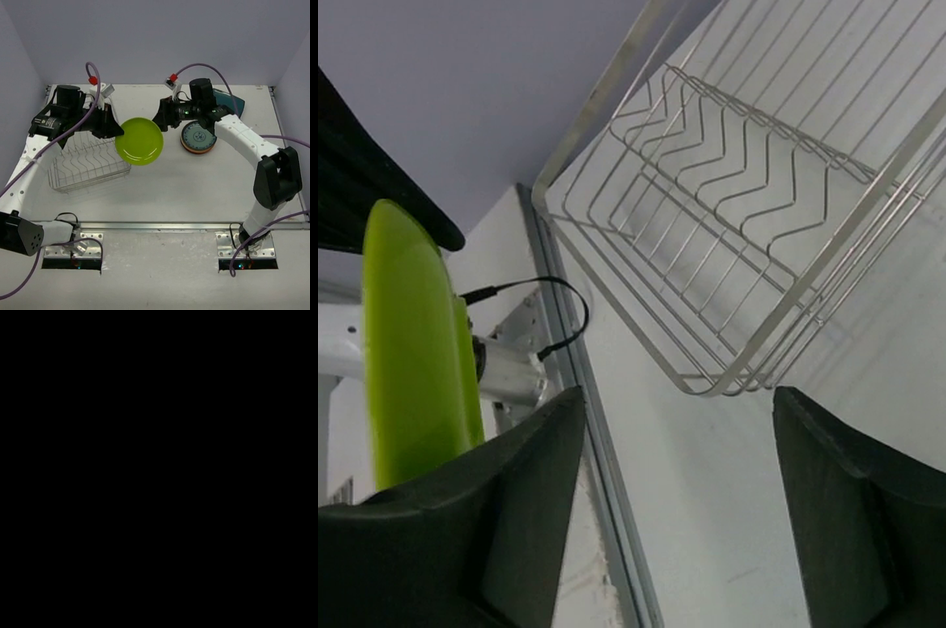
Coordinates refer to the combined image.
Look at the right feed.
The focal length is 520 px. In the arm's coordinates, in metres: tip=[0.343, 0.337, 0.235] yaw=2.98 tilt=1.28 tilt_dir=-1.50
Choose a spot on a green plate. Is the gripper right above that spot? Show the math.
Green plate: at (411, 340)
Going straight down, the gripper lands at: (907, 457)
Offset right in the image ≈ -0.012 m
Offset up in the image ≈ 0.002 m
Image right, in the arm's axes = (cos(yaw), sin(yaw)) = (cos(2.98), sin(2.98)) = (-0.987, 0.161)
Image up, in the arm's axes = (-sin(yaw), cos(yaw)) = (-0.161, -0.987)
Move = offset right · image right + offset up · image up = -0.012 · (-0.987, 0.161) + 0.002 · (-0.161, -0.987) = (0.012, -0.004) m
New position = tip + move = (0.343, 0.337) + (0.012, -0.004) = (0.355, 0.333) m
Length of the move = √(0.012² + (-0.004)²) = 0.013 m
Lined up (within 0.02 m)? 0.013 < 0.02, so yes
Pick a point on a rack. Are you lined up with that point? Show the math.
Rack: at (783, 184)
Going straight down, the gripper lands at: (907, 457)
Offset right in the image ≈ -0.066 m
Offset up in the image ≈ 0.235 m
Image right, in the arm's axes = (cos(yaw), sin(yaw)) = (cos(2.98), sin(2.98)) = (-0.987, 0.161)
Image up, in the arm's axes = (-sin(yaw), cos(yaw)) = (-0.161, -0.987)
Move = offset right · image right + offset up · image up = -0.066 · (-0.987, 0.161) + 0.235 · (-0.161, -0.987) = (0.027, -0.243) m
New position = tip + move = (0.343, 0.337) + (0.027, -0.243) = (0.370, 0.094) m
Length of the move = √(0.027² + (-0.243)²) = 0.244 m
Lined up (within 0.02 m)? 0.244 ≥ 0.02, so no
